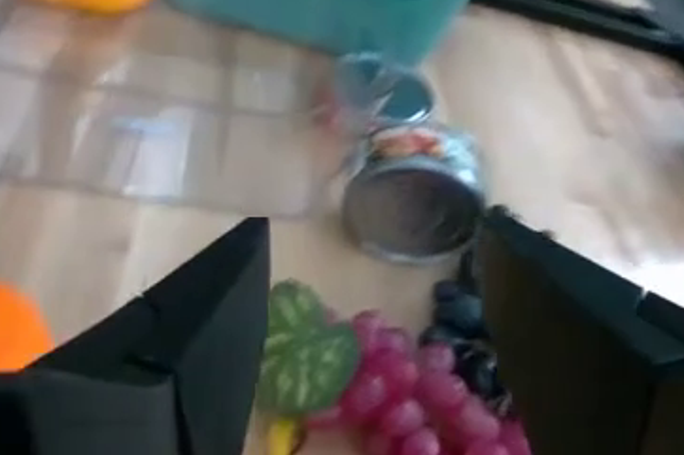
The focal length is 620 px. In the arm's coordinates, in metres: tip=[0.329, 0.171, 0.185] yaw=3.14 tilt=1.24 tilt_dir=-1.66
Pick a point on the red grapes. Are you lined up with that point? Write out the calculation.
Red grapes: at (386, 387)
Spot straight below the gripper: below the image
Error right in the image ≈ 0.052 m
Error up in the image ≈ 0.062 m
Image right, in the arm's axes = (cos(yaw), sin(yaw)) = (cos(3.14), sin(3.14)) = (-1.000, 0.002)
Image up, in the arm's axes = (-sin(yaw), cos(yaw)) = (-0.002, -1.000)
Move = error right * image right + error up * image up = 0.052 * (-1.000, 0.002) + 0.062 * (-0.002, -1.000) = (-0.052, -0.062) m
Target = tip + move = (0.329, 0.171) + (-0.052, -0.062) = (0.277, 0.109) m
Length of the move = sqrt((-0.052)^2 + (-0.062)^2) = 0.081 m
Lined up (within 0.02 m)? 0.081 >= 0.02, so no
